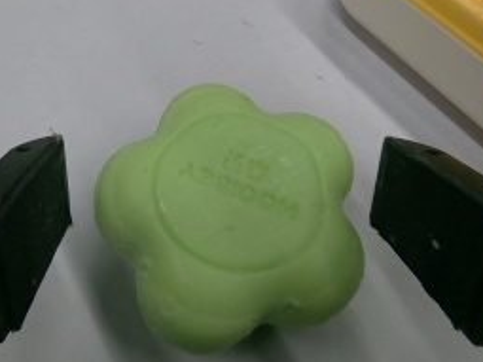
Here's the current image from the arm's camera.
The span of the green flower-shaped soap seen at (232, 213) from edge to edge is 5.9 centimeters.
